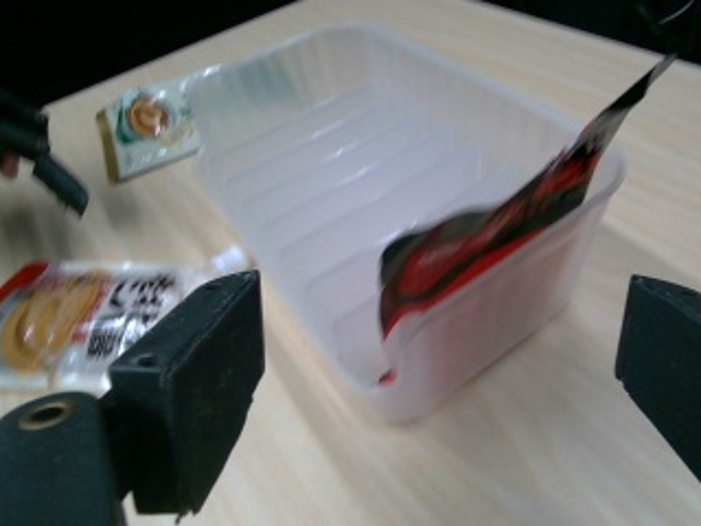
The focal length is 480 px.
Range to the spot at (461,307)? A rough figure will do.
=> About 0.17 m.
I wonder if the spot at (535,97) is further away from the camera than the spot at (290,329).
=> Yes.
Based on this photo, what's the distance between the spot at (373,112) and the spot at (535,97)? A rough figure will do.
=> About 0.16 m.
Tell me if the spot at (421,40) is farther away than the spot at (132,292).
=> Yes.
